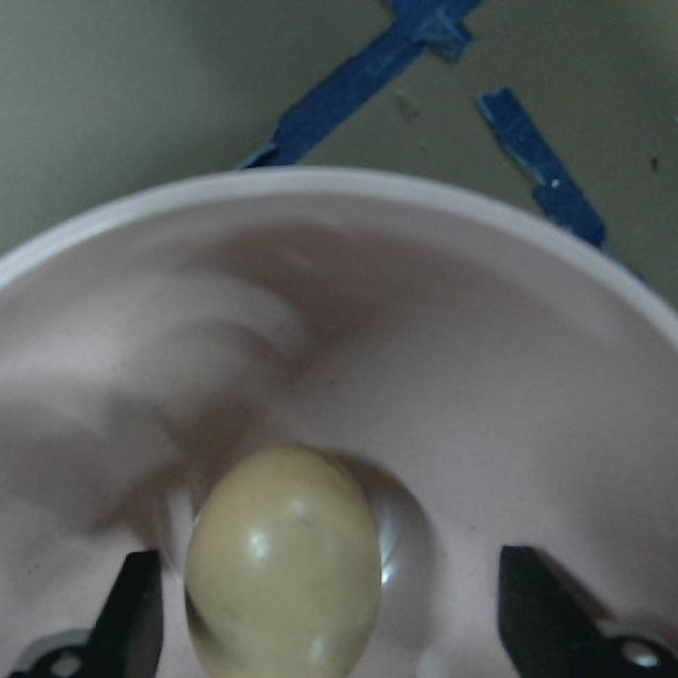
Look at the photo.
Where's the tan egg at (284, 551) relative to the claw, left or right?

left

